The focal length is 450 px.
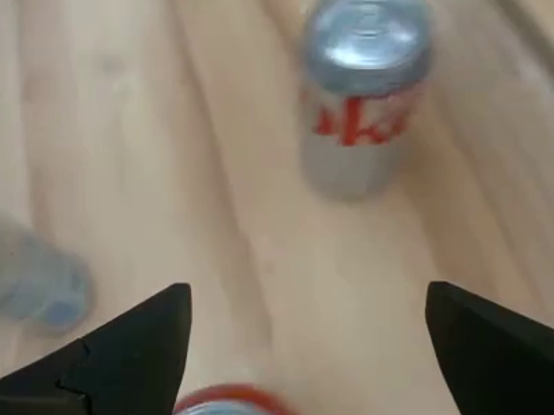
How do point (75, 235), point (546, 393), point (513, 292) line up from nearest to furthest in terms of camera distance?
point (546, 393), point (513, 292), point (75, 235)

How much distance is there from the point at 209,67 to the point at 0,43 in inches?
7.15

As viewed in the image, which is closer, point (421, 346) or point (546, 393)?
point (546, 393)

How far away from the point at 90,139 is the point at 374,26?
224 millimetres

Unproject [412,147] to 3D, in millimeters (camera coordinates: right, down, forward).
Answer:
(94, -42, 315)

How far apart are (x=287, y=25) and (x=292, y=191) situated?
0.482 ft

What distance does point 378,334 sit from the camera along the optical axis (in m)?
0.267

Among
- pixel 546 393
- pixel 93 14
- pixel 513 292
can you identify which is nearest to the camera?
pixel 546 393

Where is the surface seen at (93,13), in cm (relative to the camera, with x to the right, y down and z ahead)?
(-15.5, -16.4, 38.1)

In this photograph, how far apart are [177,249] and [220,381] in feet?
0.288

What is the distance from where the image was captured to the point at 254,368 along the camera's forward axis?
10.34 inches

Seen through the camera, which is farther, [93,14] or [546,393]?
[93,14]

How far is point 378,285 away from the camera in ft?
0.914

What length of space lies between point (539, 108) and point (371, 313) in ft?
0.636

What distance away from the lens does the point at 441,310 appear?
0.099m

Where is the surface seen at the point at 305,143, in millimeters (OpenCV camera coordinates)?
(17, -38, 269)

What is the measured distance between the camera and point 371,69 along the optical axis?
0.197m

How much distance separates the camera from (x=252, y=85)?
1.126 feet

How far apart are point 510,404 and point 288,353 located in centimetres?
20.0

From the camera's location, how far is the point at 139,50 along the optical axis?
0.362 meters

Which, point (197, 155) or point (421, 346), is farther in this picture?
point (197, 155)

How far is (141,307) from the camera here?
0.289 ft

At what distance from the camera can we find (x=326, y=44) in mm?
203
